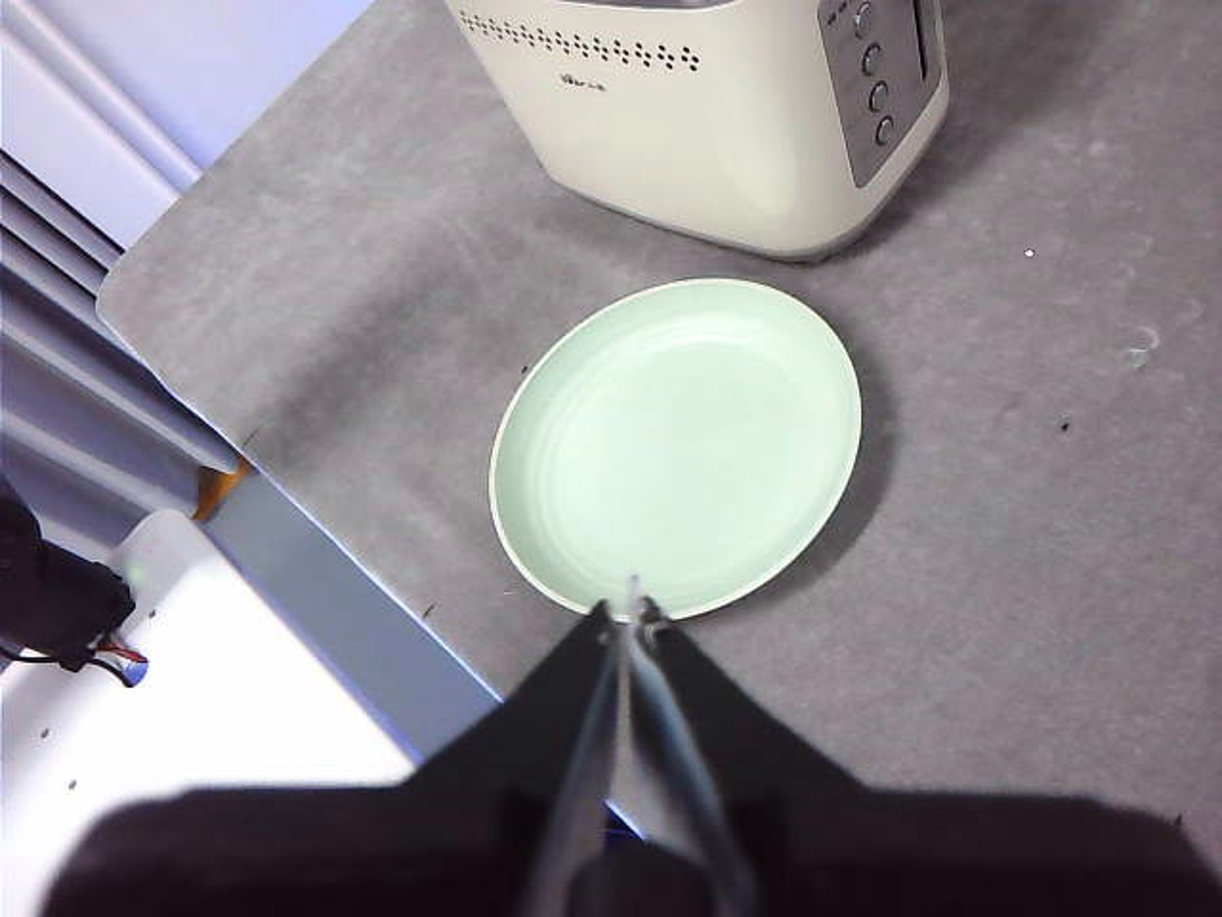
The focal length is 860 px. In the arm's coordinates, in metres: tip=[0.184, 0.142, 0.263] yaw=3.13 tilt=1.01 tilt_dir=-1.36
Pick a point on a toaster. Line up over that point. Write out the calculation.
Toaster: pixel (726, 115)
Spot straight below the gripper: (836, 879)
Error right in the picture ≈ 0.007 m, after correcting for the viewing angle (in raw pixels, the point is left of the landing spot)
Error up in the picture ≈ 0.300 m
Picture right, in the arm's axes = (cos(yaw), sin(yaw)) = (cos(3.13), sin(3.13)) = (-1.000, 0.012)
Picture up, in the arm's axes = (-sin(yaw), cos(yaw)) = (-0.012, -1.000)
Move = error right * picture right + error up * picture up = 0.007 * (-1.000, 0.012) + 0.300 * (-0.012, -1.000) = (-0.011, -0.300) m
New position = tip + move = (0.184, 0.142) + (-0.011, -0.300) = (0.173, -0.158) m
Distance to move = sqrt((-0.011)^2 + (-0.300)^2) = 0.300 m
Lined up to begin with (within 0.02 m)? 0.300 >= 0.02, so no
